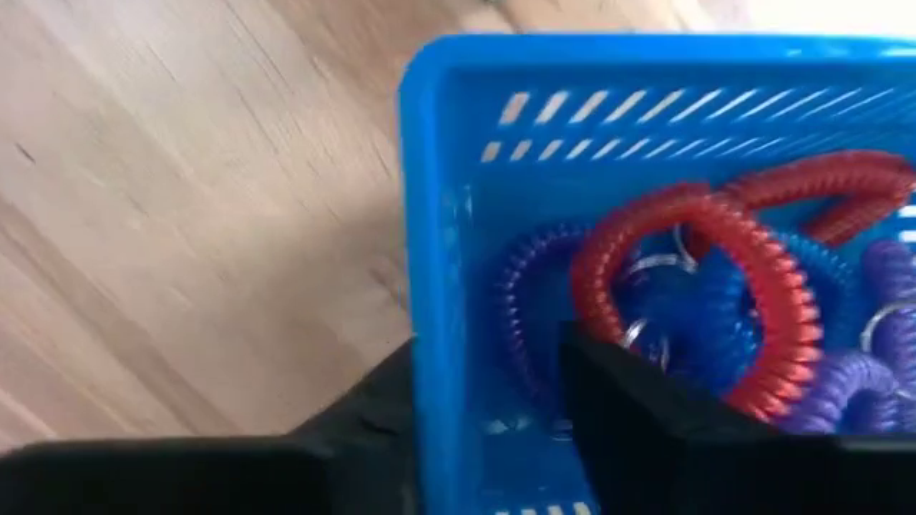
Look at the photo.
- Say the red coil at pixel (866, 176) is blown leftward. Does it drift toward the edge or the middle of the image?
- the middle
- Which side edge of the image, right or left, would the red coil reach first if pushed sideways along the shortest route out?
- right
